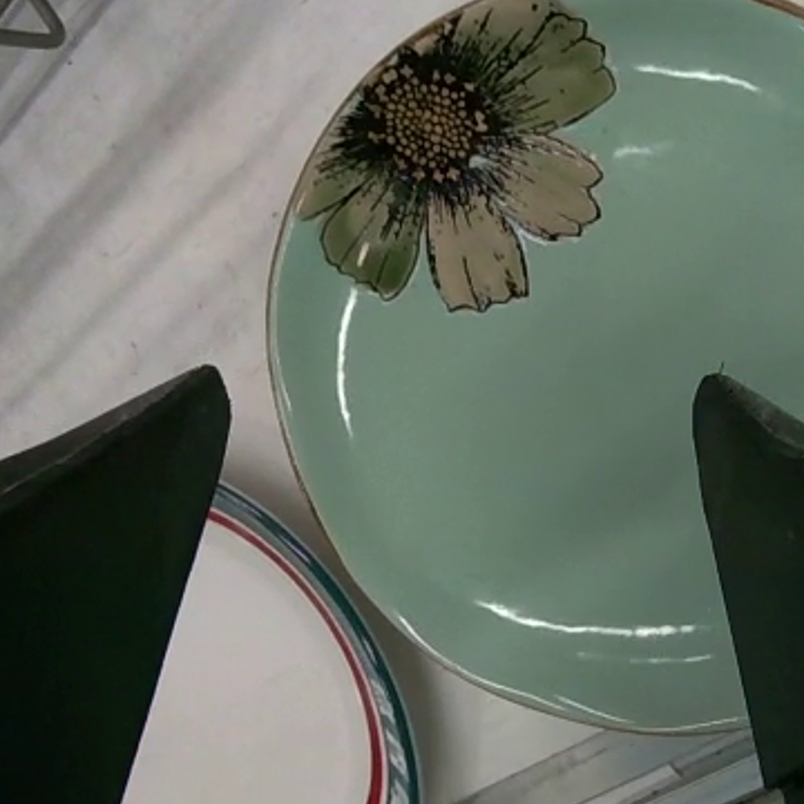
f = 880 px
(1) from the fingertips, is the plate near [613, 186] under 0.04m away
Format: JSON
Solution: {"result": false}
